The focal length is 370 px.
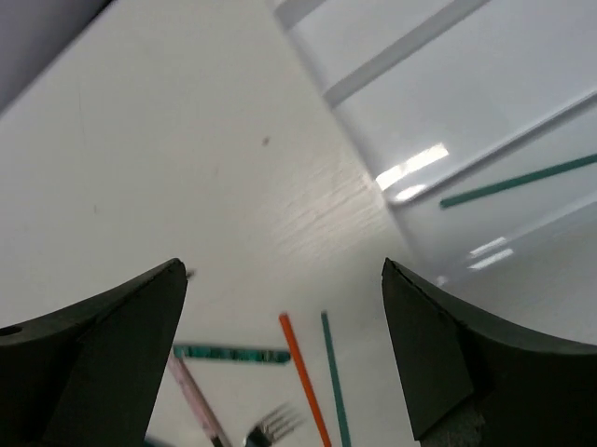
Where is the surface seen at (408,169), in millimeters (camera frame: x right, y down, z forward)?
(86, -47, 288)

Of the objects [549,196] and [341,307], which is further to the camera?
[341,307]

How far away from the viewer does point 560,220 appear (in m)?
0.26

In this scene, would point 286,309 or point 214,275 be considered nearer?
point 286,309

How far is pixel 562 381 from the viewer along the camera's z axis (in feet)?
0.16

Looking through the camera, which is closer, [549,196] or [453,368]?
[453,368]

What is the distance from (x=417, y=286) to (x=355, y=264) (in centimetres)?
19.5

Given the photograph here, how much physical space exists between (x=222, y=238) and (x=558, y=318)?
0.28m

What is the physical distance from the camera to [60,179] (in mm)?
412

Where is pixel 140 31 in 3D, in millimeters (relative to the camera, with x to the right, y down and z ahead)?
(-161, -202, 368)

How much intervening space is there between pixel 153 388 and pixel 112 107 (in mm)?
354

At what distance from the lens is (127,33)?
37.3 centimetres

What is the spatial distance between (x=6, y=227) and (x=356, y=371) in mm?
448

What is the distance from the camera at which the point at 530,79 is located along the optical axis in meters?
0.26

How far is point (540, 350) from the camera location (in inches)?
2.42

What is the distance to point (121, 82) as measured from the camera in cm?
37.8

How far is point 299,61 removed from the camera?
31.1 cm

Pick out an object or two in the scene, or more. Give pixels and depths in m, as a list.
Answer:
- thin orange stick (302, 377): 0.326 m
- white rectangular plastic cutlery tray (411, 51): 0.282 m
- teal patterned handle (228, 353): 0.350 m
